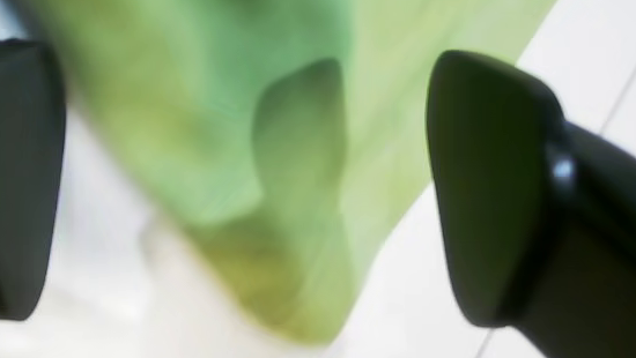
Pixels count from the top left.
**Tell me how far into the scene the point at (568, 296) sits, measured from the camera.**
Roughly 77 millimeters

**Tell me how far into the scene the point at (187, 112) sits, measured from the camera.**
Roughly 114 millimeters

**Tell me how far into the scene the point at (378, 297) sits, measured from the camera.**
Roughly 144 millimeters

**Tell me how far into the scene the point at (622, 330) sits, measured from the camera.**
Roughly 69 millimeters

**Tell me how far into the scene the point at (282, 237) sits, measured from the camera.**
Roughly 129 millimeters

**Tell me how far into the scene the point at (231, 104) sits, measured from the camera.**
Roughly 118 millimeters

